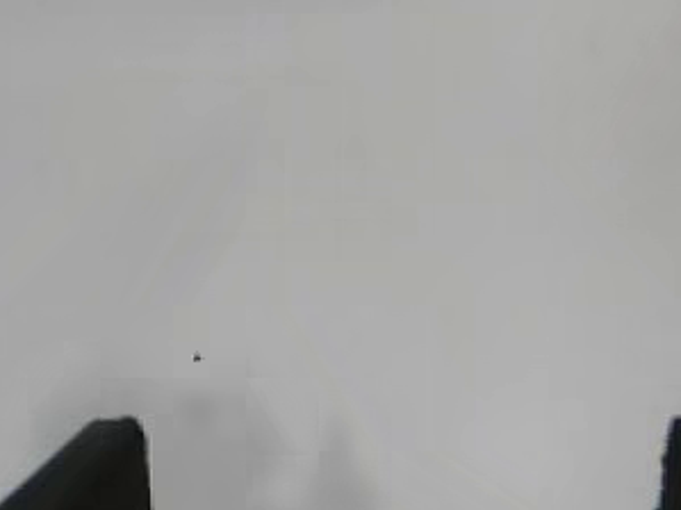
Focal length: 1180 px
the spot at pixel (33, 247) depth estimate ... 483 mm
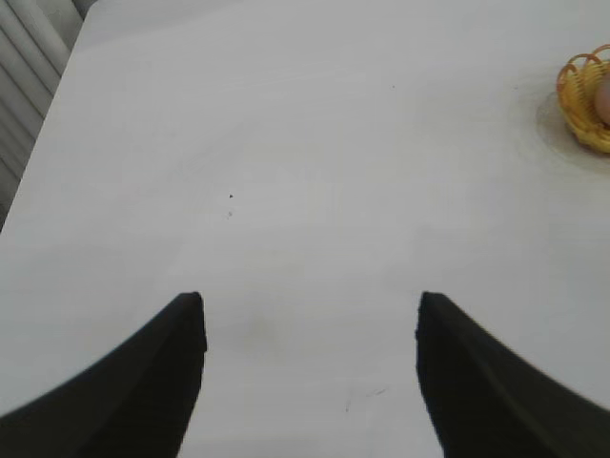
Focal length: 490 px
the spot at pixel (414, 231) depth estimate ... 399 mm
